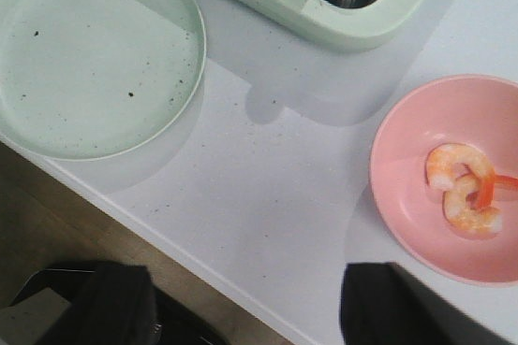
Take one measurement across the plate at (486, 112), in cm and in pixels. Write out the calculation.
Real size ≈ 13.1 cm
Opposite edges: (454, 76), (454, 278)
Size in pixels = 278 - 76 = 202 px
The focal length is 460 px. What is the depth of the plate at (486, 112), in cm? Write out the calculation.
Depth = focal length * real size / size in pixels = 460 * 13.1 / 202 = 29.8 cm
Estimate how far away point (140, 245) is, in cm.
112.5
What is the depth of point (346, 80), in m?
0.368
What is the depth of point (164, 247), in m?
0.338
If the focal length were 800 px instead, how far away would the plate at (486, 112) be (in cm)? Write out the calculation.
Depth = focal length * real size / size in pixels = 800 * 13.1 / 202 = 51.9 cm
